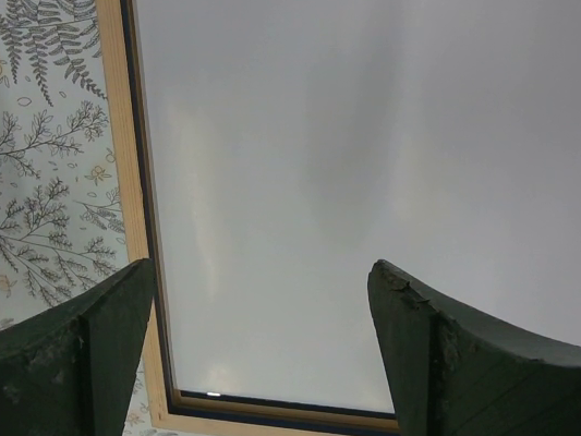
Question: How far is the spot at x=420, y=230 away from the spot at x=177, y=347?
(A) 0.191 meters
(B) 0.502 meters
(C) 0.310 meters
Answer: A

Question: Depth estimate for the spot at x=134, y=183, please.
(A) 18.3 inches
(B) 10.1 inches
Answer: B

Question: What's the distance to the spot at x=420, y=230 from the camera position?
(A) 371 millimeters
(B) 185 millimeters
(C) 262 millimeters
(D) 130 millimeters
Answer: C

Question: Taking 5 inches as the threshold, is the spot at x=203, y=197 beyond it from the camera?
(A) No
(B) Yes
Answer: B

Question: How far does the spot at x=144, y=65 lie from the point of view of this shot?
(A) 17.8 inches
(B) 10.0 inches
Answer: B

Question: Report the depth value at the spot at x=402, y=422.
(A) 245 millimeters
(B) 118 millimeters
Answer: B

